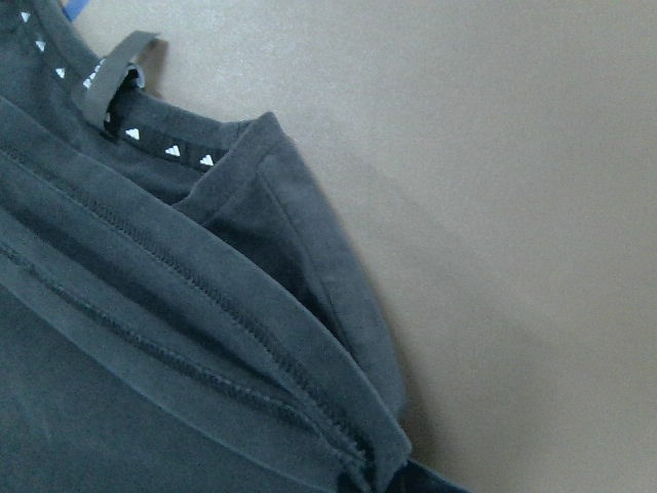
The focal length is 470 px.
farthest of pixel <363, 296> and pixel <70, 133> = Pixel <70, 133>
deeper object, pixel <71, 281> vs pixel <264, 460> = Pixel <71, 281>
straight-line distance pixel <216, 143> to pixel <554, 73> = 5.8 inches
